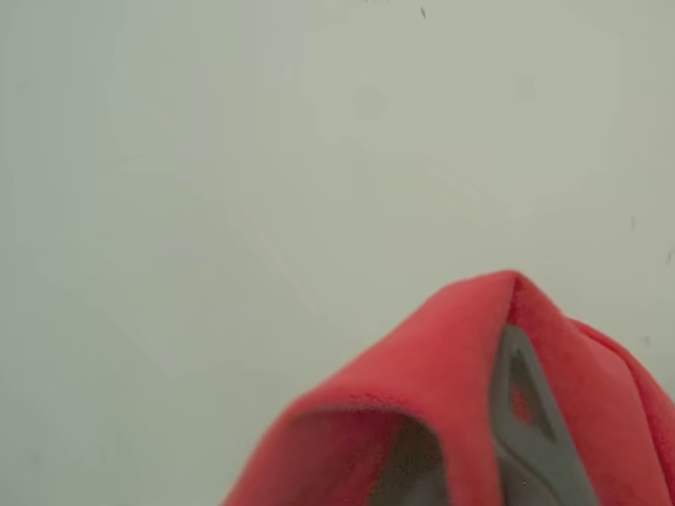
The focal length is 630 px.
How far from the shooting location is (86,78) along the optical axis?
63.7 centimetres

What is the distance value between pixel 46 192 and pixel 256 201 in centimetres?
21.5

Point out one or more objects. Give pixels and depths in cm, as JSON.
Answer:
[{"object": "wall", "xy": [456, 12], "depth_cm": 51.2}]

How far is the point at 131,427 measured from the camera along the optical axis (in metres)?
0.791

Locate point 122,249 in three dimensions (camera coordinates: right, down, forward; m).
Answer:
(-0.210, -0.001, 0.697)

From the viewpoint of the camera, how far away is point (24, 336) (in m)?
0.781

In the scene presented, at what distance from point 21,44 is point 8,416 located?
447 millimetres

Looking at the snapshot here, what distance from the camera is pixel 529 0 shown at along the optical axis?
0.489 m

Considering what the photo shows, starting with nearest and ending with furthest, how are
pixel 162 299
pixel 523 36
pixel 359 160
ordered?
pixel 523 36, pixel 359 160, pixel 162 299

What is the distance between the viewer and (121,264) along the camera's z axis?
27.76 inches

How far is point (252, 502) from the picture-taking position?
8.7 cm

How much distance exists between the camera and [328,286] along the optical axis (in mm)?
641

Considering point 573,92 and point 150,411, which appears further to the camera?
point 150,411

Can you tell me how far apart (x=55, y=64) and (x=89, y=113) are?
0.047m

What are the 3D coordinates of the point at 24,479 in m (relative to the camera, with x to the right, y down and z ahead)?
(-0.397, 0.295, 0.878)

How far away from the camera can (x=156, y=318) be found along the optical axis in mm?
719

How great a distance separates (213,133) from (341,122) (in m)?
0.121

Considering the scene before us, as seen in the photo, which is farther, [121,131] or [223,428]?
[223,428]
